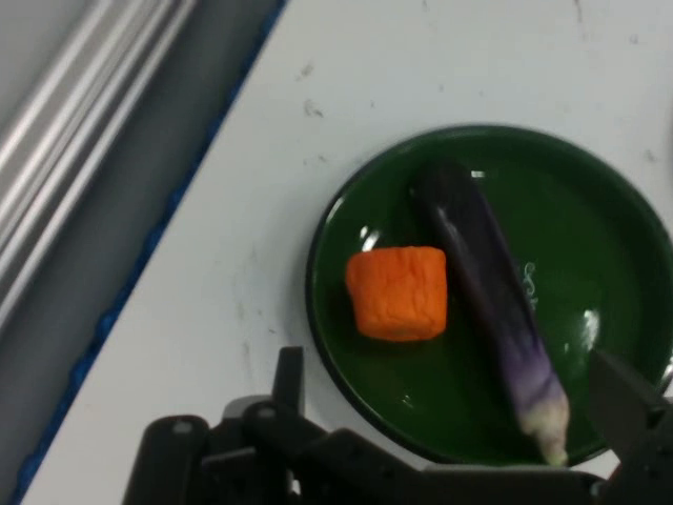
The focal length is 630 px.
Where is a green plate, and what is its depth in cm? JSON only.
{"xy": [595, 211], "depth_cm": 41.6}
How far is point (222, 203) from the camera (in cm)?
44.7
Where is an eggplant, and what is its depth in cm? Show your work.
Position in the image: (490, 295)
Endpoints: (435, 165), (567, 457)
Size in pixels = √((567 − 435)² + (457 − 165)²) = 320 px
True size ≈ 19.2 cm
Depth = focal length × true size / size in pixels = 630 × 19.2 / 320 = 37.8 cm
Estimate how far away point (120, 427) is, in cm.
39.8
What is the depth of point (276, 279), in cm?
42.5
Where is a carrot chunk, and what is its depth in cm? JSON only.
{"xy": [398, 293], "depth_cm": 37.4}
